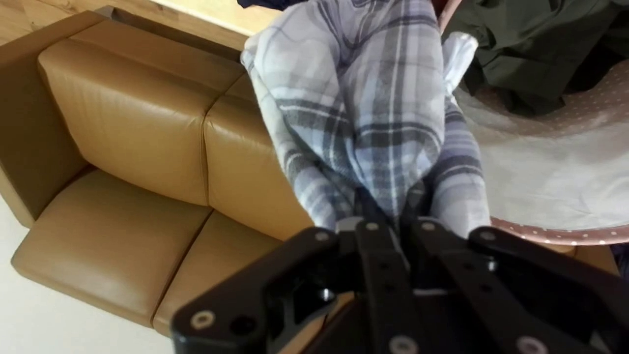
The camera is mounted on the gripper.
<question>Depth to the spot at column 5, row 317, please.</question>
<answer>1.324 meters</answer>
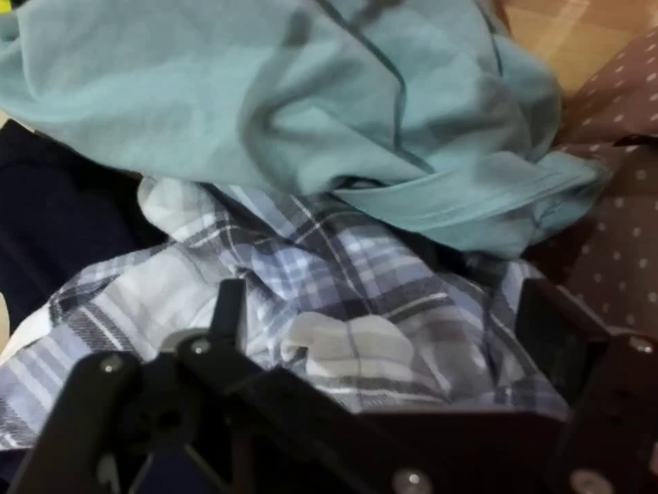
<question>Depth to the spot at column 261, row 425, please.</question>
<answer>0.087 meters</answer>
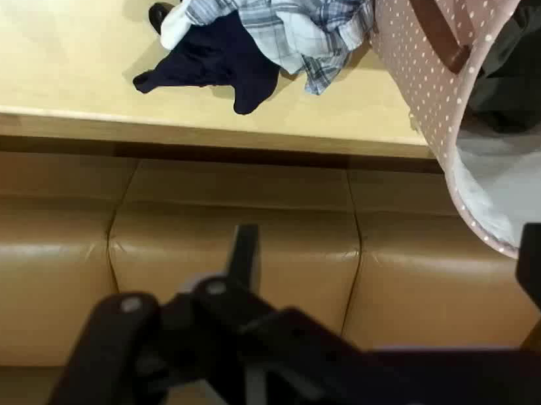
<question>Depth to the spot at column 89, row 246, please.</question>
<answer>1.134 meters</answer>
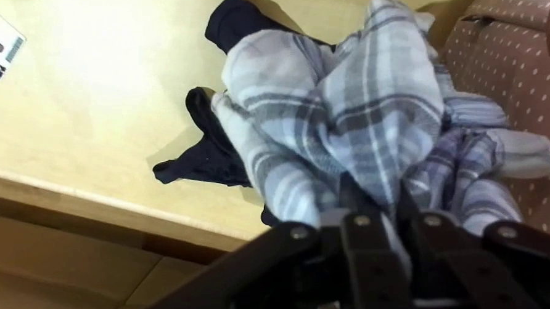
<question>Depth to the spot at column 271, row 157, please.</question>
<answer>0.166 meters</answer>
